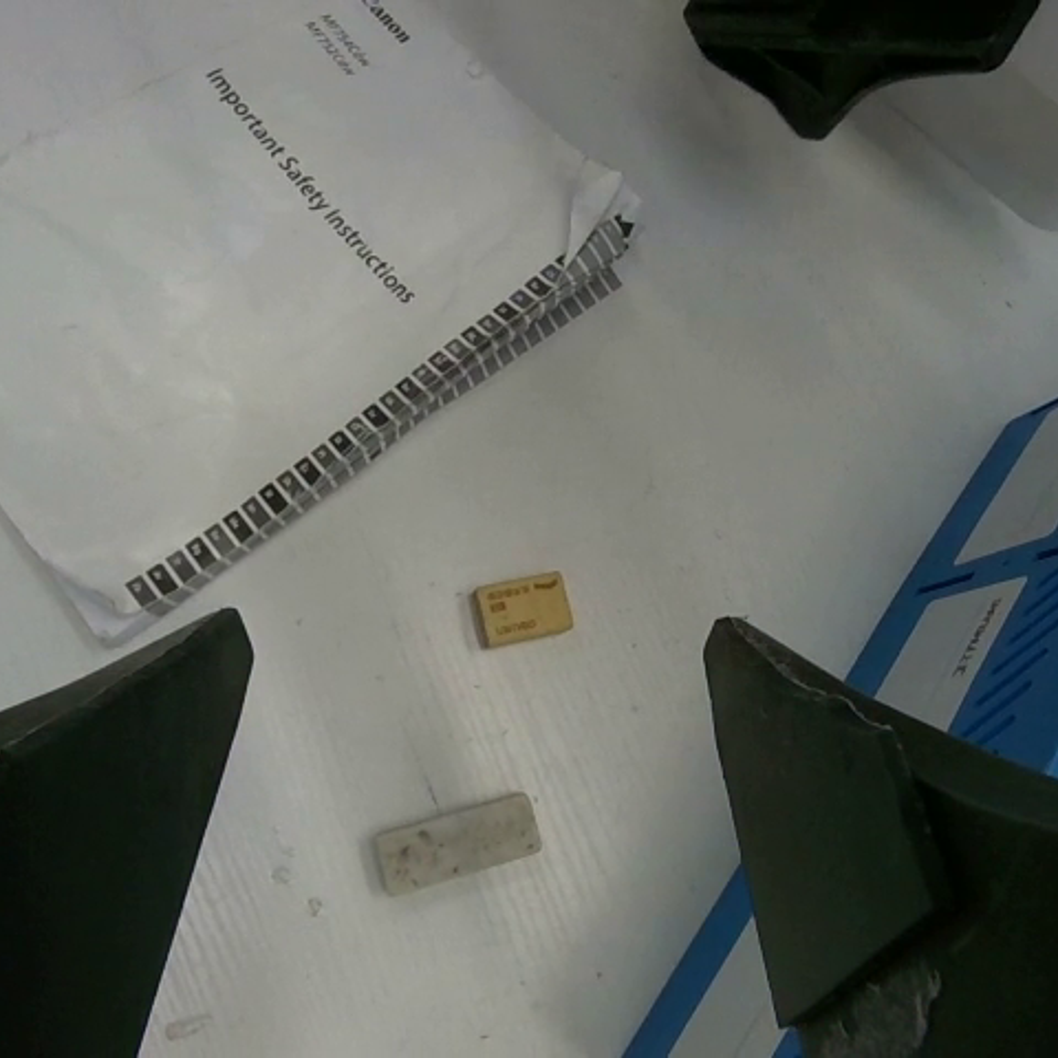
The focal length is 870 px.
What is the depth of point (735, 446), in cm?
35.7
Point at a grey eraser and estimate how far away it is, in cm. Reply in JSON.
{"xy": [455, 843], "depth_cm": 29.1}
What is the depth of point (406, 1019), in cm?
28.5
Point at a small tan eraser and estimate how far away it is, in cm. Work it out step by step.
Location: (521, 611)
Endpoints: (478, 620), (568, 600)
Size in the image = √((568 − 478)² + (620 − 600)²) = 92 px
Physical size ≈ 3.4 cm
Depth = focal length × physical size / size in the image = 870 × 3.4 / 92 = 32.2 cm
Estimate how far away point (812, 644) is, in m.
0.342
